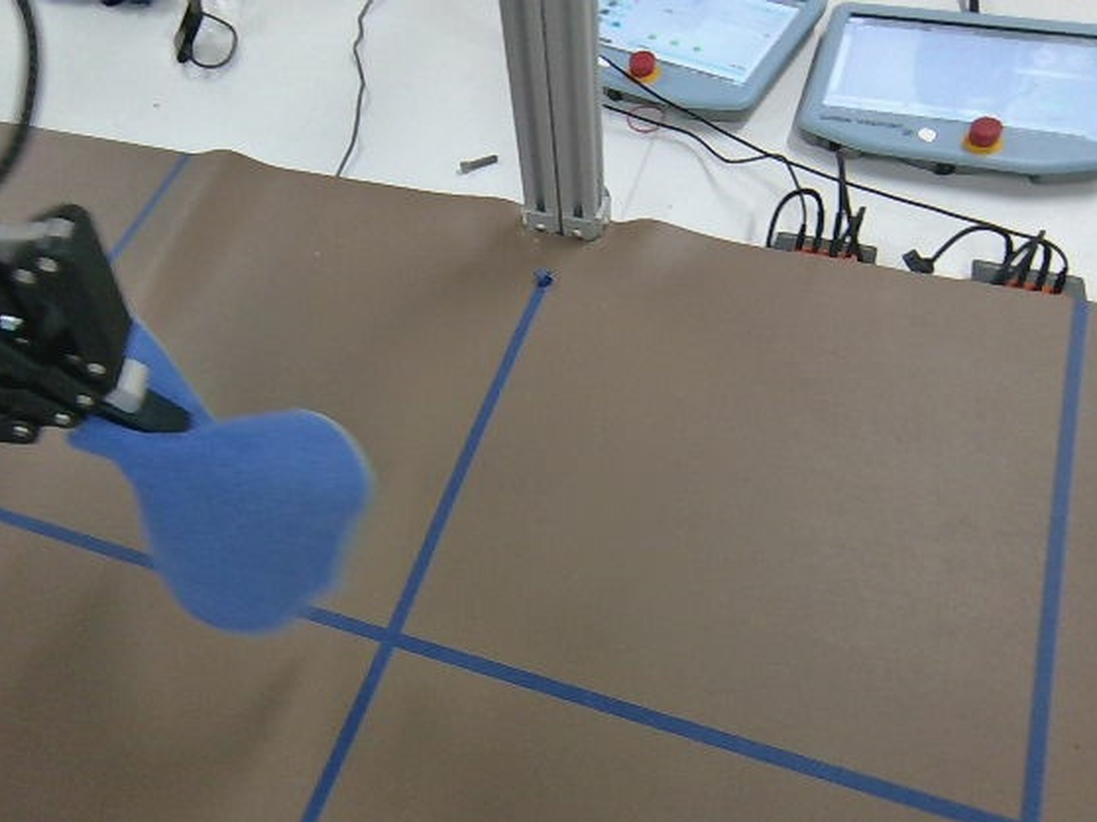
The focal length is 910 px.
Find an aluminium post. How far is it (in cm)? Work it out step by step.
Location: (555, 109)
Edges: (514, 122), (602, 116)
Size in the image = √((602 − 514)² + (122 − 116)²) = 88 px
True size ≈ 6.7 cm
Depth = focal length × true size ÷ size in the image = 910 × 6.7 ÷ 88 = 69.3 cm
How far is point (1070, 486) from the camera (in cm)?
60.6
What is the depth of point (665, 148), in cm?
97.0
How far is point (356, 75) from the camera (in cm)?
111.8
